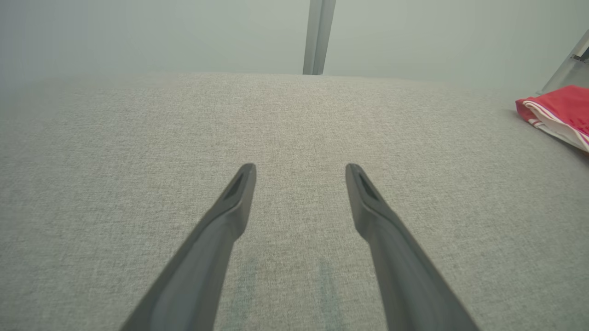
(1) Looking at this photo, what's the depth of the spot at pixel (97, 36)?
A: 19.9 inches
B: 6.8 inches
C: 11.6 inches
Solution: A: 19.9 inches
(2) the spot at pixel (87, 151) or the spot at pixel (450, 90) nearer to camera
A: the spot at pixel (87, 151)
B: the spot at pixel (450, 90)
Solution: A: the spot at pixel (87, 151)
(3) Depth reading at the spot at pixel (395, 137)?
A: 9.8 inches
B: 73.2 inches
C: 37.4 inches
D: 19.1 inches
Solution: A: 9.8 inches
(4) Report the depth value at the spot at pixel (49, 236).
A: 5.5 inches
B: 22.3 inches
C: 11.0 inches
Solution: A: 5.5 inches
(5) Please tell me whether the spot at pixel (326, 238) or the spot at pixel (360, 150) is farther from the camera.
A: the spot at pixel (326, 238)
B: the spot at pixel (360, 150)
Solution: B: the spot at pixel (360, 150)
